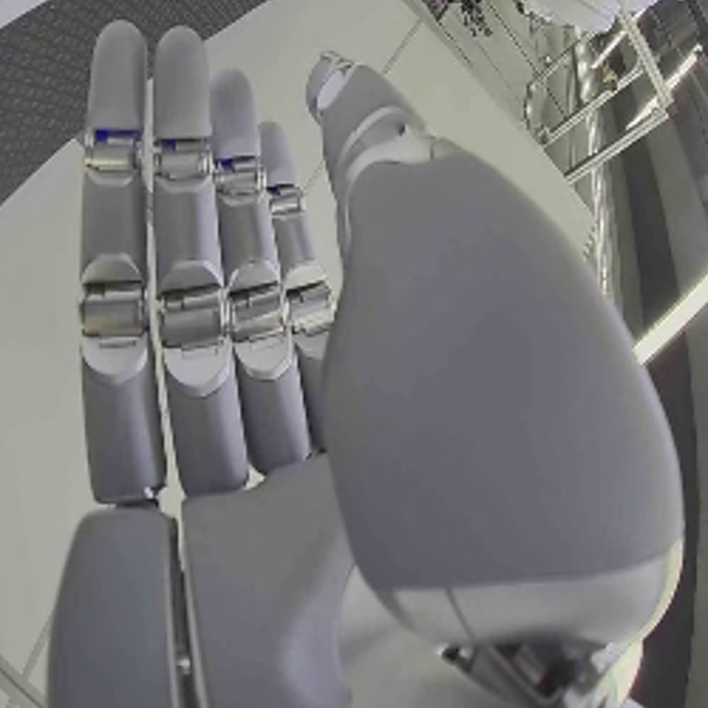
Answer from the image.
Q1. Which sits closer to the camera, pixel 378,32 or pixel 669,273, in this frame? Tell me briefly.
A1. Should be pixel 378,32.

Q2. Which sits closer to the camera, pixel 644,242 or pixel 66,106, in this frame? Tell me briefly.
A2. Should be pixel 66,106.

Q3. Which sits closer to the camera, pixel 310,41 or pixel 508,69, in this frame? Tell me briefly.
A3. Should be pixel 310,41.

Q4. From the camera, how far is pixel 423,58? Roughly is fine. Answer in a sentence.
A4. That's 109 centimeters.

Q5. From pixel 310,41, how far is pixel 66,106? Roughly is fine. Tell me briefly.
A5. approx 97 centimeters

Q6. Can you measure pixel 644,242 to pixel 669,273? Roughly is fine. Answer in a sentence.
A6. My estimate is 32 centimeters.

